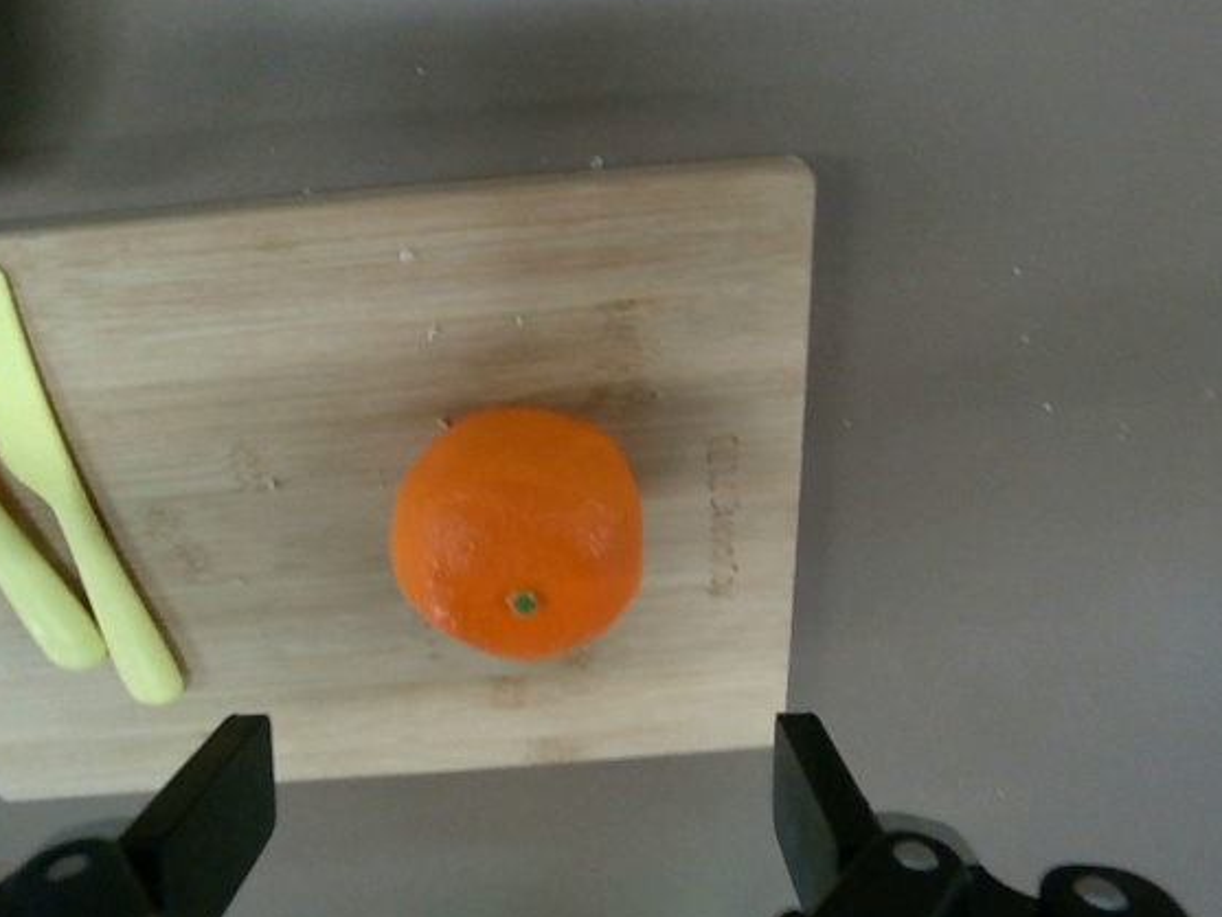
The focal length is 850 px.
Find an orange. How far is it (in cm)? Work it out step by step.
Pixel: (518, 529)
Edges: (517, 406), (517, 659)
Apparent span = 659 - 406 = 253 px
Actual span ~ 7.2 cm
Depth = focal length * actual span / apparent span = 850 * 7.2 / 253 = 24.2 cm
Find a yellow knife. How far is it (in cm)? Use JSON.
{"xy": [64, 490], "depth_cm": 27.2}
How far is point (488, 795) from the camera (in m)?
0.376
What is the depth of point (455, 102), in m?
0.233
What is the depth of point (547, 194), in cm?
23.4
